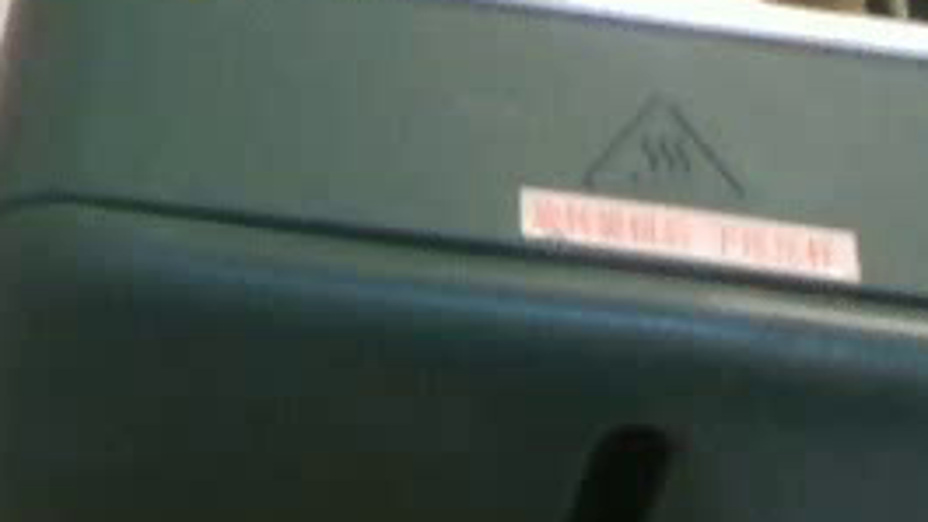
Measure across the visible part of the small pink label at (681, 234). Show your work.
True span ~ 3.0 cm
Edges: (524, 212), (860, 259)
Apparent span = sqrt((860 - 524)**2 + (259 - 212)**2) = 339 px
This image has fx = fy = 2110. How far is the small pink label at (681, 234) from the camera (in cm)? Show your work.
Distance = focal length * true span / apparent span = 2110 * 3.0 / 339 = 18.7 cm
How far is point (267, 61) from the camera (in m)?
0.20
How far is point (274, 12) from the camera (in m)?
0.20
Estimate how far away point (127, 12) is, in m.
0.20
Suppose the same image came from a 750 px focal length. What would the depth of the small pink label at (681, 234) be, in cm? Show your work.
Distance = focal length * true span / apparent span = 750 * 3.0 / 339 = 6.6 cm
